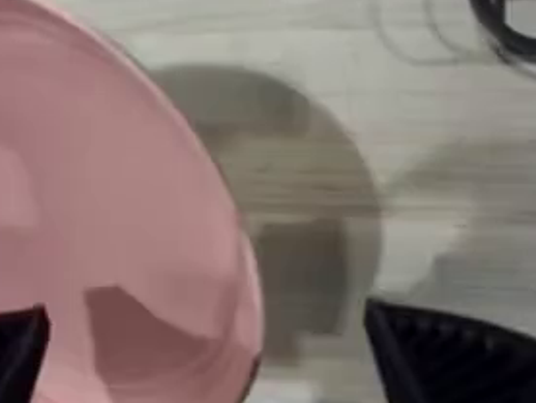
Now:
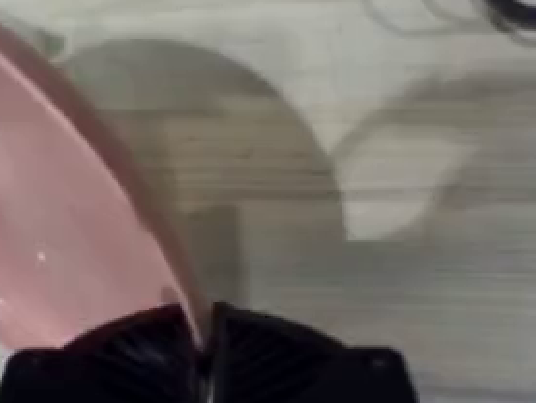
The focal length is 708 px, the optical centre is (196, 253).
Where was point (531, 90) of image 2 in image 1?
[532, 119]
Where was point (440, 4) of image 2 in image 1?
[447, 37]
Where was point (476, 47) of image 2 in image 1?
[482, 77]
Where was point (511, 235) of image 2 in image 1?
[510, 255]
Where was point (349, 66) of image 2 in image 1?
[362, 91]
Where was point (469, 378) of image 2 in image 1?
hidden
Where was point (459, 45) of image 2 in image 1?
[466, 75]
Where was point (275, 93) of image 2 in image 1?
[292, 113]
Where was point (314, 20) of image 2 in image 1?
[331, 47]
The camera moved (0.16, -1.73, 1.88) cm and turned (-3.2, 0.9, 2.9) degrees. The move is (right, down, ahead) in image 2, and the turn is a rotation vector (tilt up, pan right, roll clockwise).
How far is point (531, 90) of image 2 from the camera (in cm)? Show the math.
Same point in image 1: (532, 119)
Lens distortion: small
Corrected for the turn = (532, 119) rotated by (3.2, -0.9, -2.9) degrees = (514, 62)
Shift in y = 62 - 90 = -28 px
Pixels from centre = 62 - 253 = -191 px
Depth = (focal length * move down - pixels from centre * move ahead) / shift = (708 * (-1.73) - (-191) * 1.88) / (-28) = (-1224.84 - (-359.08)) / (-28) = -865.76 / (-28) = 30.9 cm
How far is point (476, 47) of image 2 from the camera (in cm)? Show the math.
Same point in image 1: (482, 77)
Lens distortion: small
Corrected for the turn = (482, 77) rotated by (3.2, -0.9, -2.9) degrees = (463, 21)
Shift in y = 21 - 47 = -26 px
Pixels from centre = 21 - 253 = -232 px
Depth = (focal length * move down - pixels from centre * move ahead) / shift = (708 * (-1.73) - (-232) * 1.88) / (-26) = (-1224.84 - (-436.16)) / (-26) = -788.68 / (-26) = 30.3 cm
